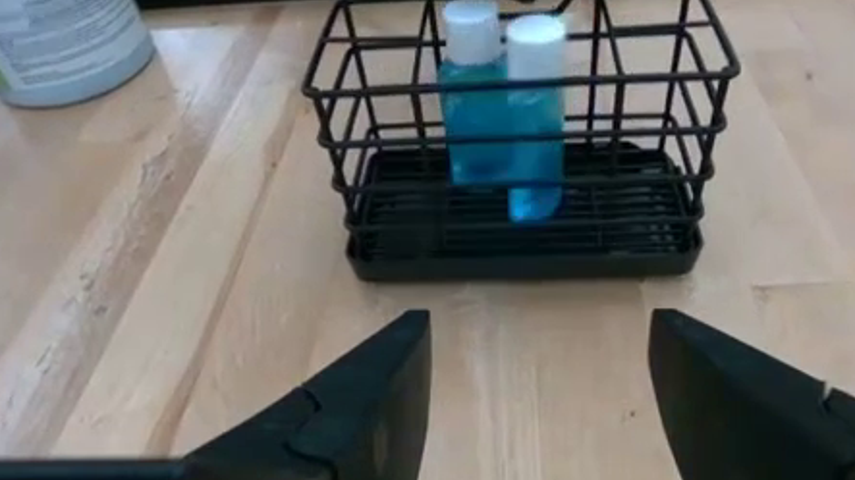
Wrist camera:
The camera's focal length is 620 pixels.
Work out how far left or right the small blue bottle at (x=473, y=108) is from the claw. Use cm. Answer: left 1.3 cm
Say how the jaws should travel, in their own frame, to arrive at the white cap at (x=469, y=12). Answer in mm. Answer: left 15 mm, up 49 mm, forward 159 mm
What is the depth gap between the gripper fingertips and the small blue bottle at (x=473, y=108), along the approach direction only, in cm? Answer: 14.5 cm
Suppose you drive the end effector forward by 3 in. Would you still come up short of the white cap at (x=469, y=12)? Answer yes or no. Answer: yes
